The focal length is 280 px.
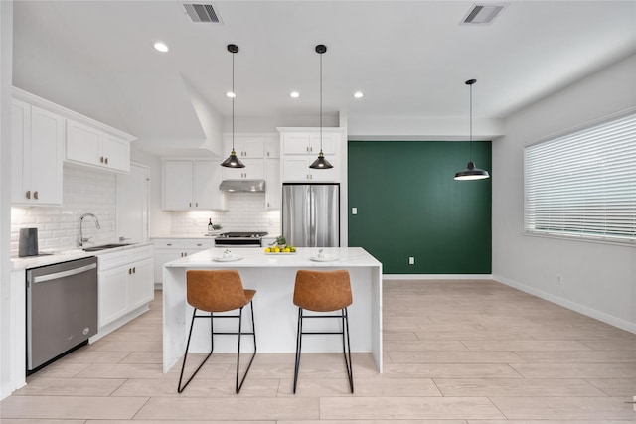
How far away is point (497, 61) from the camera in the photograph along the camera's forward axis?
316 centimetres

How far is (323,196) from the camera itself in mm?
4492

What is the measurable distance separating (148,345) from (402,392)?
2.42 metres

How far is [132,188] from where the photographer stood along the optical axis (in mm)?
4352

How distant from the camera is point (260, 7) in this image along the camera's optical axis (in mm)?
2340

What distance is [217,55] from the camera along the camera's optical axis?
9.96 ft

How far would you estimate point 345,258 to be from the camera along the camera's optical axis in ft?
8.23

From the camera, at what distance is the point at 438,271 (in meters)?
5.36

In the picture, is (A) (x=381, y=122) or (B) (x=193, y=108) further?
(A) (x=381, y=122)

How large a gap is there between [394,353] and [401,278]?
2.88 m

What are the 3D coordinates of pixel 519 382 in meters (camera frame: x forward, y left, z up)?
(2.16, -1.56, -1.33)

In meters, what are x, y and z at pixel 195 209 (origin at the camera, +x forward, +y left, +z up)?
(4.95, 2.19, 0.05)

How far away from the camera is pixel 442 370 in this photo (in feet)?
7.59

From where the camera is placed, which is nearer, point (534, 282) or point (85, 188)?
point (85, 188)

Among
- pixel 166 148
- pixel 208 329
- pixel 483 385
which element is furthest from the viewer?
pixel 166 148

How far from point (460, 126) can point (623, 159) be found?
7.53 feet

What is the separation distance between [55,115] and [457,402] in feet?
13.8

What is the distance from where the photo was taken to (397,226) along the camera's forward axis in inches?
211

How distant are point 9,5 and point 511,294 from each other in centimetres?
651

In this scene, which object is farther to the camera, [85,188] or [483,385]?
[85,188]

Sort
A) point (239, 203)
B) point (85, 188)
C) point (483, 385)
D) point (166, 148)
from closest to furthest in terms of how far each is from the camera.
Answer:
1. point (483, 385)
2. point (85, 188)
3. point (166, 148)
4. point (239, 203)

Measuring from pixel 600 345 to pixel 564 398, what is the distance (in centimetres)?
130

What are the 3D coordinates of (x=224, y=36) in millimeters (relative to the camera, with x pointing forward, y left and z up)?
(2711, 917, 1718)
